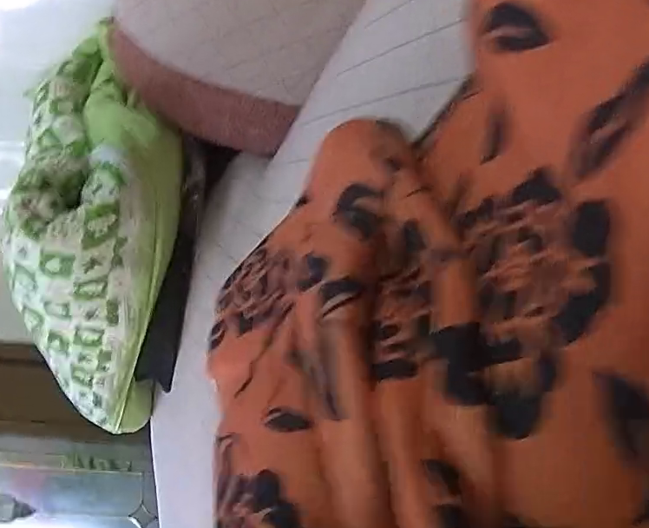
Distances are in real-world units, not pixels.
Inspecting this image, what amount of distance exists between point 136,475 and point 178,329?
2.092ft

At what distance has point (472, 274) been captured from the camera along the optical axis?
0.499ft

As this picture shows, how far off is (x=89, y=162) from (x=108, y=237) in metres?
0.10

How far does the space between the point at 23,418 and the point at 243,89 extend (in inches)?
38.20

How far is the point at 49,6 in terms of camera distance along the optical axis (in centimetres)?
64.8

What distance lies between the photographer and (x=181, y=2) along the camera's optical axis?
1.445ft

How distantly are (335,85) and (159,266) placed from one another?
302 mm

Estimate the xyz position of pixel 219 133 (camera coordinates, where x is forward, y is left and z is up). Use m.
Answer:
(0.544, 0.109, 0.142)

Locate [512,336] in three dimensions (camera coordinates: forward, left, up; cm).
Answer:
(13.0, -4.8, -1.7)

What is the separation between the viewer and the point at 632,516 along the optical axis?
8.6 centimetres

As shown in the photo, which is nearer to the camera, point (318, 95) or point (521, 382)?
point (521, 382)

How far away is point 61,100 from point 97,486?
86.2cm

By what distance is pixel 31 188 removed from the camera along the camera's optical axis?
0.49 metres

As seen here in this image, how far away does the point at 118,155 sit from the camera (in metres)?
0.47

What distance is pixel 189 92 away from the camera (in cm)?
50.3

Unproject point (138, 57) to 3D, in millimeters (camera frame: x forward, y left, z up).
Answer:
(504, 189, 225)

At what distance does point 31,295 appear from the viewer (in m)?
0.54

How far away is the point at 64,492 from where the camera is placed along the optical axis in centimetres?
100.2

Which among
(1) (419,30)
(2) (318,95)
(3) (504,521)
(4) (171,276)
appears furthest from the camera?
(4) (171,276)

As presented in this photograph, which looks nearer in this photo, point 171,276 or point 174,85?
point 174,85

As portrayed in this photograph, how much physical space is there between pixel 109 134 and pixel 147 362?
32.2 centimetres

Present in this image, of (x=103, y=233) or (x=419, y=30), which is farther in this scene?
(x=103, y=233)

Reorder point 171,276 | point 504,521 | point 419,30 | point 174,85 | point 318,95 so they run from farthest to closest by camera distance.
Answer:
point 171,276 → point 174,85 → point 318,95 → point 419,30 → point 504,521
